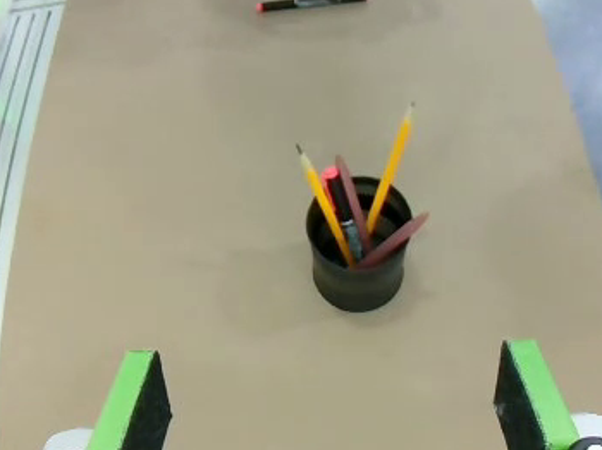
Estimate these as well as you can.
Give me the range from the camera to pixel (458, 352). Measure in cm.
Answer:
52.5 centimetres.
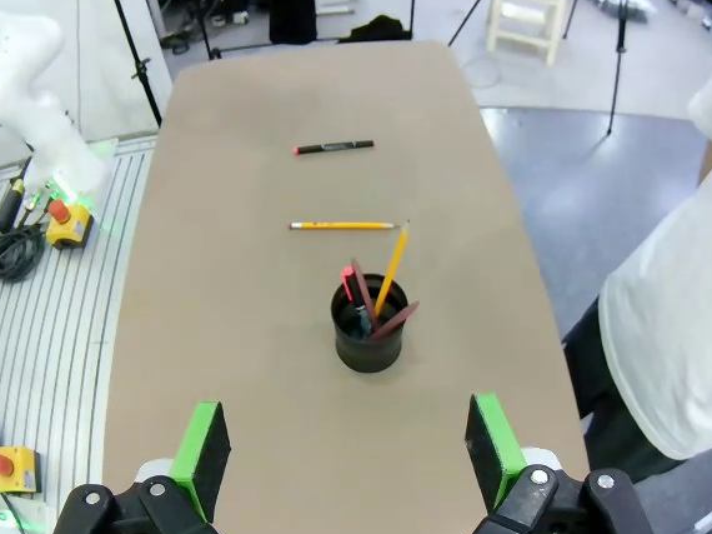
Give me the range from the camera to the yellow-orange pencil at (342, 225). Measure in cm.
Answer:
65.2 centimetres.
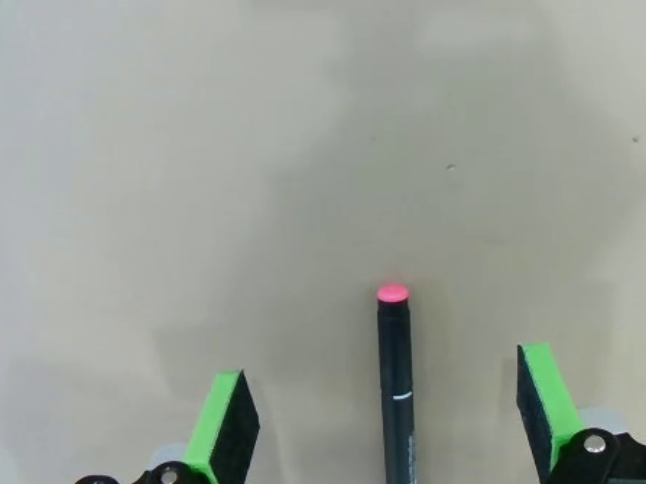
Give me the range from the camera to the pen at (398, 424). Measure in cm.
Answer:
16.1 centimetres.
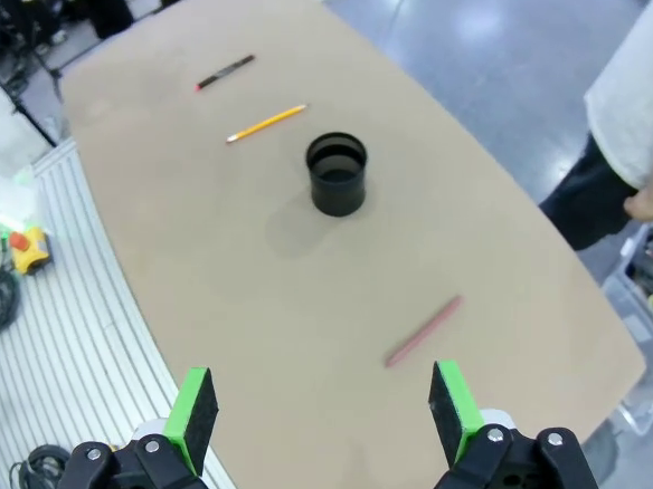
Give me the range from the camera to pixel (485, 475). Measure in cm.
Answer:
7.9 centimetres.
